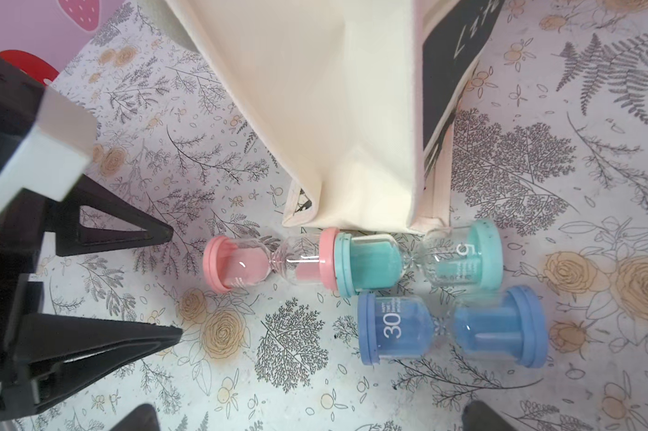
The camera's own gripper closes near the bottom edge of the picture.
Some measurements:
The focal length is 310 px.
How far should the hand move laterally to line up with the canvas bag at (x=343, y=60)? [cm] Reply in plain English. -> That's 1.6 centimeters right.
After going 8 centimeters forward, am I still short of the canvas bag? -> Yep.
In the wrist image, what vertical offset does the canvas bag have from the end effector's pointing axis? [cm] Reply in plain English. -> Shift 9.7 centimeters up to line up.
